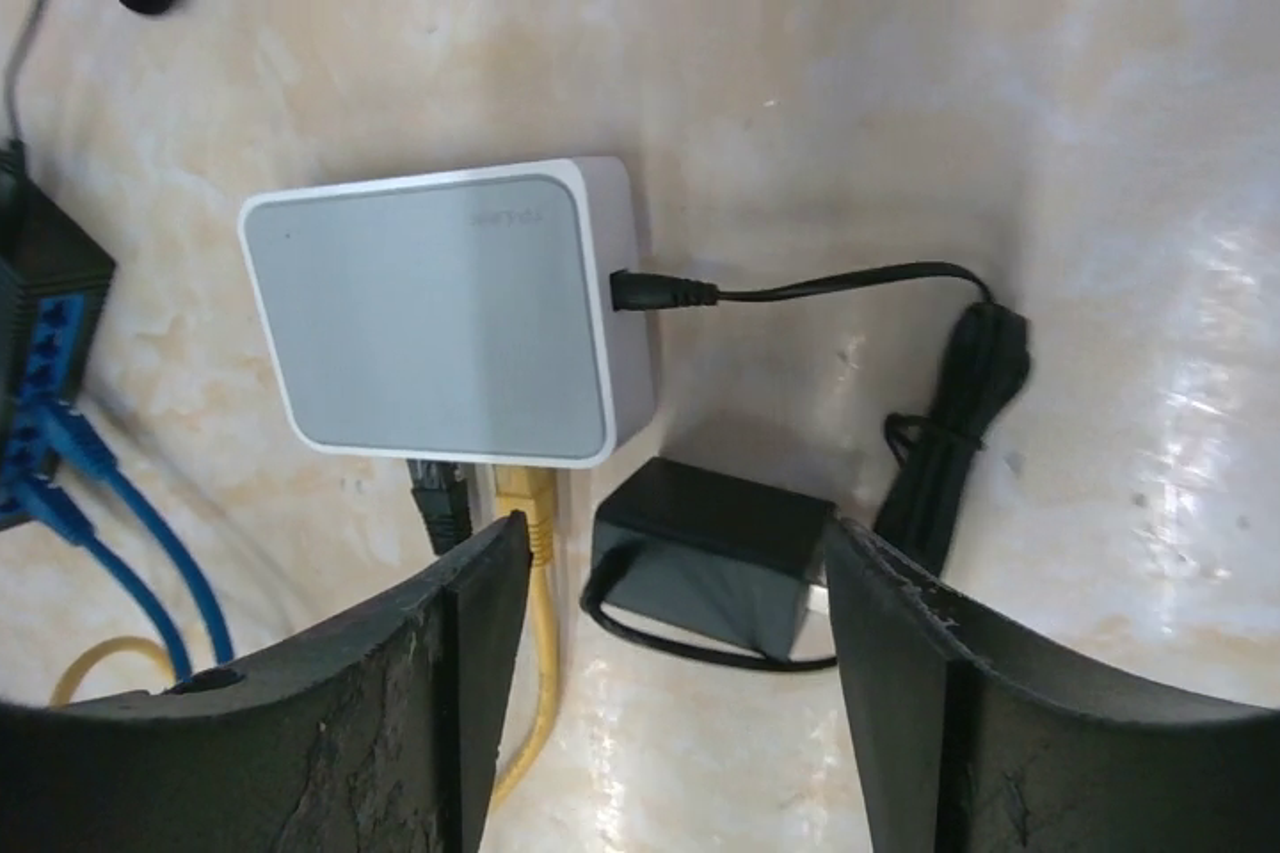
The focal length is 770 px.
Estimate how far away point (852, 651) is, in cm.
12.5
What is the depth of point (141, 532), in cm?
29.6
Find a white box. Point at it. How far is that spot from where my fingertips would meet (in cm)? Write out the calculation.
Where the fingertips would meet: at (675, 538), depth ≈ 14.9 cm
White box: at (440, 302), depth ≈ 18.1 cm
Ahead = object depth - fingertip depth = 18.1 - 14.9 = 3.2 cm
Right of the fingertips ≈ -5.6 cm
Down from the fingertips ≈ -5.1 cm
Total distance = √(ahead² + right² + down²) = √(3.2² + (-5.6)² + (-5.1)²) = 8.2 cm
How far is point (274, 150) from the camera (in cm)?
21.1
